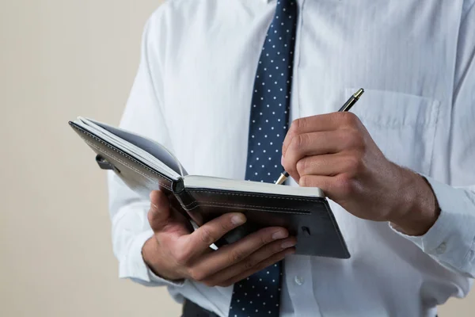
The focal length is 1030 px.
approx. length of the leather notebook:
0.302 metres
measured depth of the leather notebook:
0.983 metres
